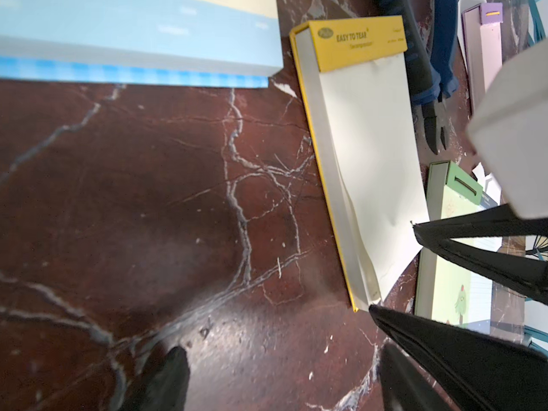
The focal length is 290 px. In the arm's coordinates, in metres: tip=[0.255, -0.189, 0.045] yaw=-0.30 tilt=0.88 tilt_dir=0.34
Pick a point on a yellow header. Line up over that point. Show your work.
Yellow header: at (350, 40)
Where the gripper would land: (229, 326)
Offset right in the image ≈ 0.057 m
Offset up in the image ≈ 0.122 m
Image right, in the arm's axes = (cos(yaw), sin(yaw)) = (cos(-0.30), sin(-0.30)) = (0.955, -0.296)
Image up, in the arm's axes = (-sin(yaw), cos(yaw)) = (0.296, 0.955)
Move = offset right * image right + offset up * image up = 0.057 * (0.955, -0.296) + 0.122 * (0.296, 0.955) = (0.091, 0.100) m
Target = tip + move = (0.255, -0.189) + (0.091, 0.100) = (0.346, -0.089) m
Distance to move = sqrt(0.091^2 + 0.100^2) = 0.135 m
Already lined up (within 0.02 m)? 0.135 >= 0.02, so no
